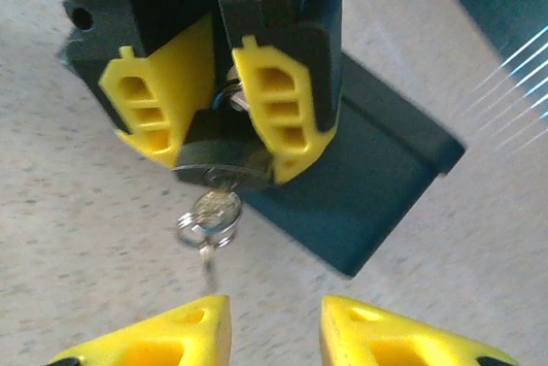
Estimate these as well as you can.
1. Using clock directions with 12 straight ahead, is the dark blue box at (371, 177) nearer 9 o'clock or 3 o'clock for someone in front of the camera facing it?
9 o'clock
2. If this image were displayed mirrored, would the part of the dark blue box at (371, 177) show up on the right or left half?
left
